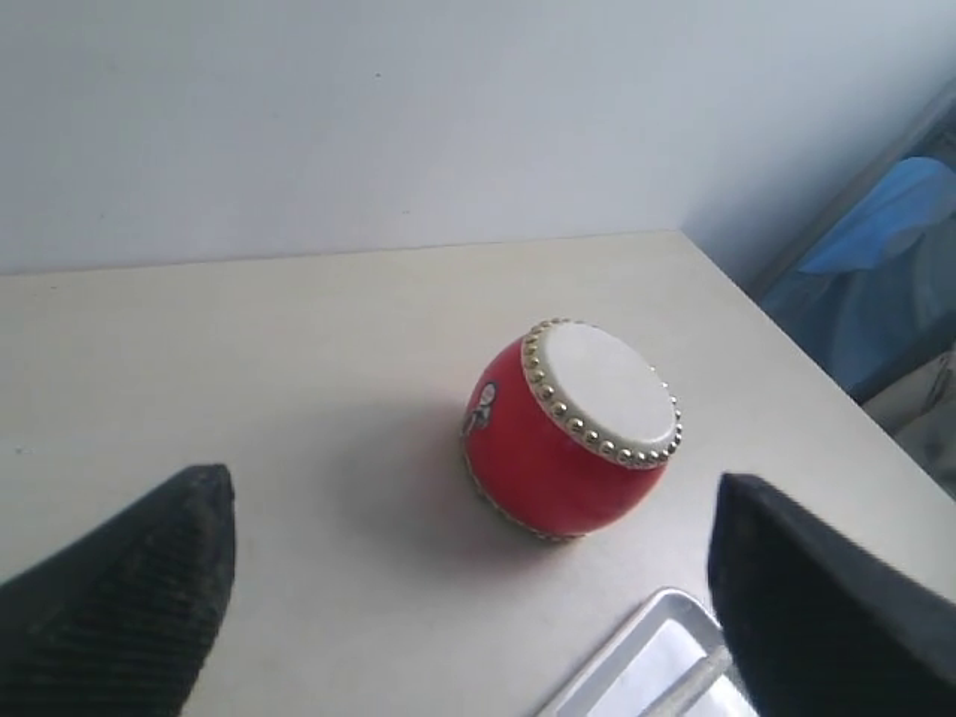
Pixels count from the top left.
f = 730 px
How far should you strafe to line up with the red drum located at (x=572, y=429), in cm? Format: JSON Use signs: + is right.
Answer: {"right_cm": 5.6}
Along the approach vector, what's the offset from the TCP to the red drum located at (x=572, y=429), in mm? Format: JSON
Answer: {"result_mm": 286}
